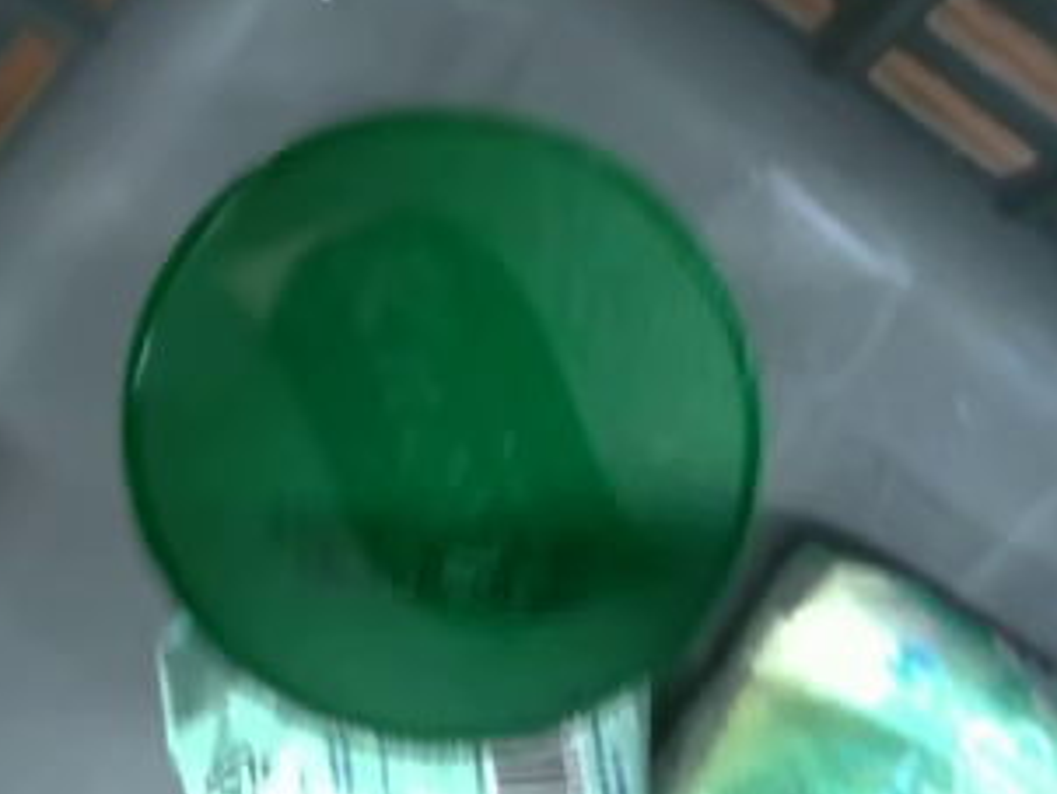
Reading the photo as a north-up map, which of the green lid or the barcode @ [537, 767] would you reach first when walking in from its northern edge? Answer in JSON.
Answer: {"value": "the green lid"}
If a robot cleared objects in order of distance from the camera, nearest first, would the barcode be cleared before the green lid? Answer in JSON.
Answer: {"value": "no"}
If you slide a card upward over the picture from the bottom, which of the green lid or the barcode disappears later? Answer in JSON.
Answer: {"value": "the green lid"}
